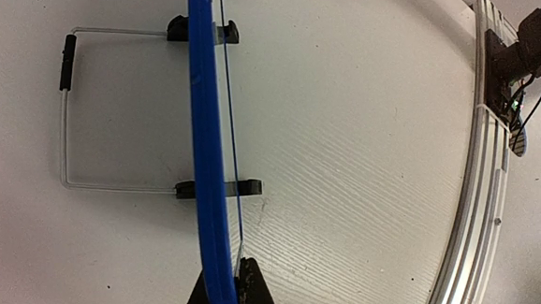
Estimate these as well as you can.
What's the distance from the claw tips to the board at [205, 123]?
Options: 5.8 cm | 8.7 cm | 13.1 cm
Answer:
5.8 cm
